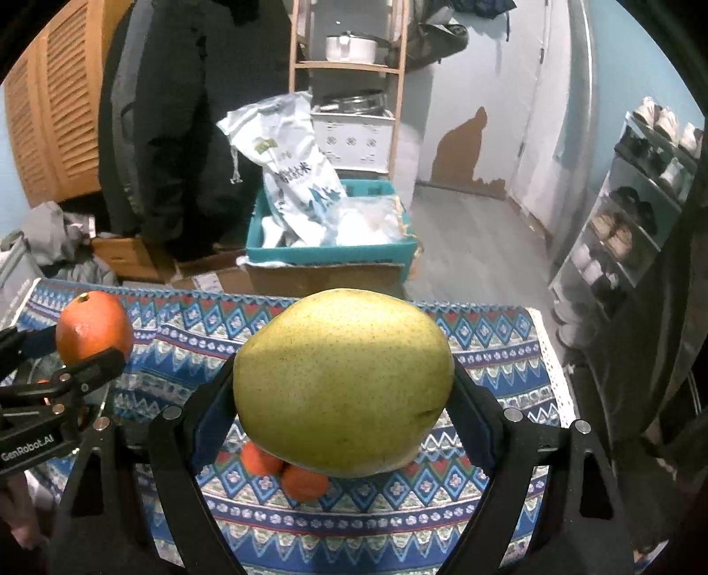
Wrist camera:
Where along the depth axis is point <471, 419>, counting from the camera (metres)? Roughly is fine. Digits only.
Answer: 0.08
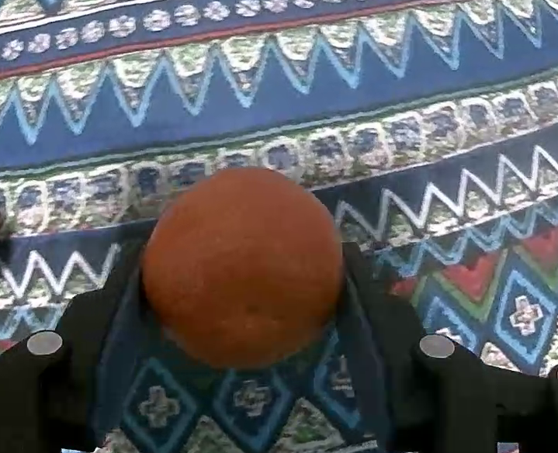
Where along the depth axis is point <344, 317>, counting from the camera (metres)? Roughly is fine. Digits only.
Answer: 0.10
